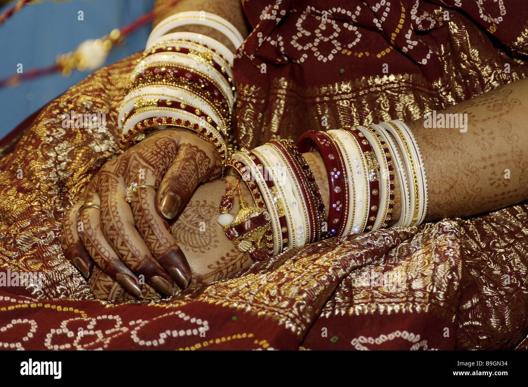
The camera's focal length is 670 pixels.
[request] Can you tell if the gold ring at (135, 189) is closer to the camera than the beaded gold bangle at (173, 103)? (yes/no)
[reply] Yes
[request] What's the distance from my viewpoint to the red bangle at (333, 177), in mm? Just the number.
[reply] 393
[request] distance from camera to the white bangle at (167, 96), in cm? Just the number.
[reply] 45.0
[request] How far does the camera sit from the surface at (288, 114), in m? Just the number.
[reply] 0.456
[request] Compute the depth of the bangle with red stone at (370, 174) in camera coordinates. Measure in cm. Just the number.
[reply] 39.5
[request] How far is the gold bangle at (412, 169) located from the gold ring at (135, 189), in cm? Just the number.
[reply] 16.3
